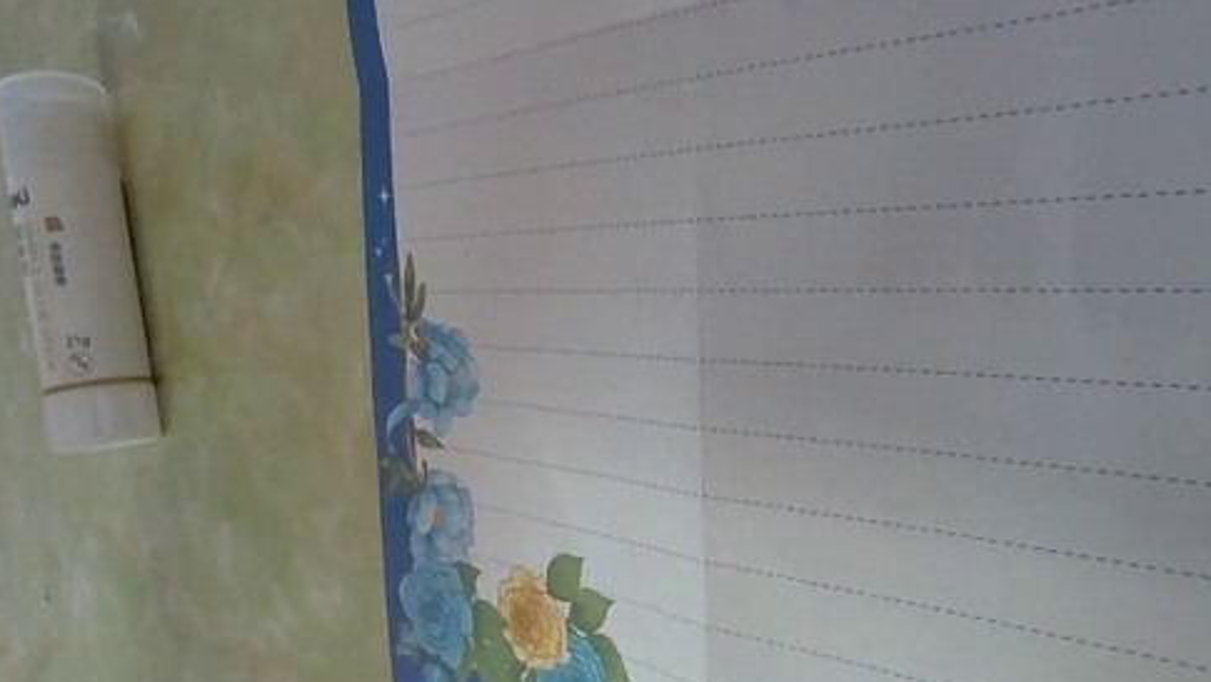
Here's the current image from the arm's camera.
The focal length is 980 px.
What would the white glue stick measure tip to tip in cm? 9.8 cm
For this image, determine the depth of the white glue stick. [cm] 24.7 cm
